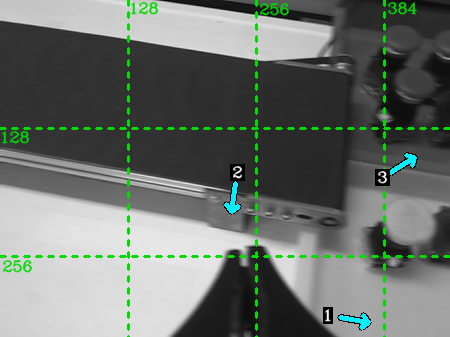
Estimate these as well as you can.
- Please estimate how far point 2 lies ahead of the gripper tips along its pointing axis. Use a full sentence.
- The axial distance from the jaws to point 2 is 18.9 cm.
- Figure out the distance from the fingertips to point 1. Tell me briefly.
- Distance from the fingertips to point 1: 23.7 cm.
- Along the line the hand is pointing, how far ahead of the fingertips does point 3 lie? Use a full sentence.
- Counting only the direction the gripper points, point 3 is ahead of the jaw tips by 28.3 cm.
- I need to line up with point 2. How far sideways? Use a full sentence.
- Lining my fingers up with point 2 takes a sideways move of 1.4 cm to the left.
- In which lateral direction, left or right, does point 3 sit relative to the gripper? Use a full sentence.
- For alignment with point 3, the direction of travel is right.
